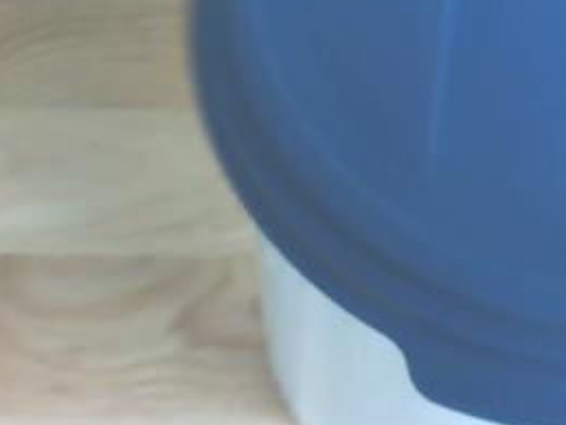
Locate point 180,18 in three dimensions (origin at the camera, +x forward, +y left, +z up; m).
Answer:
(0.445, 0.034, 0.066)

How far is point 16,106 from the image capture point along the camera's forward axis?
435 mm

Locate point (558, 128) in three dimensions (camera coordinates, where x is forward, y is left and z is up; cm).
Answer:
(21.8, -4.5, 1.4)

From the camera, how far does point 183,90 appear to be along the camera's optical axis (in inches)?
17.18

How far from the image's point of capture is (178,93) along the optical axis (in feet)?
1.431

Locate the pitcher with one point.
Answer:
(402, 397)

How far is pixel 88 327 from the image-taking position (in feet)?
1.343

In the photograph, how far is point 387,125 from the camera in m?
0.219

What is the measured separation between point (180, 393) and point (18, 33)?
0.443ft

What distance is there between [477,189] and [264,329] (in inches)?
7.89

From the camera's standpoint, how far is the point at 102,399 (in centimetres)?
40.2

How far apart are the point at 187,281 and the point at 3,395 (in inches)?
2.57

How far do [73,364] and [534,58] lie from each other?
224mm

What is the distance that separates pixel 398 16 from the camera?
0.226 m

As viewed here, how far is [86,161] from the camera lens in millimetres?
428
